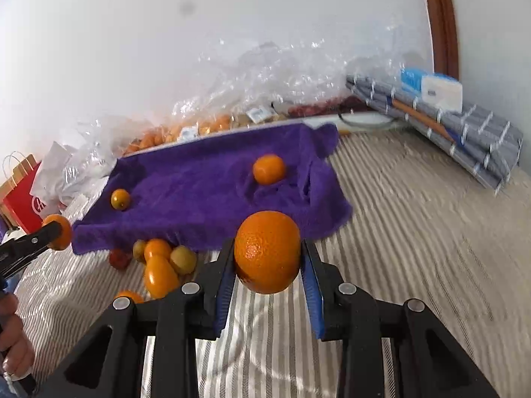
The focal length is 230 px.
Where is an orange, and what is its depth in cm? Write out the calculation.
Location: (267, 239)
Opposite edges: (234, 252), (300, 252)
Size in pixels = 300 - 234 = 66 px
True size ≈ 3.1 cm
Depth = focal length · true size / size in pixels = 230 · 3.1 / 66 = 10.8 cm
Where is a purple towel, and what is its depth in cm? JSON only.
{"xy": [193, 193], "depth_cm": 30.7}
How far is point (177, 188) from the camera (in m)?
0.329
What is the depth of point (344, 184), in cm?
26.8
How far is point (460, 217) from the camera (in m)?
0.179
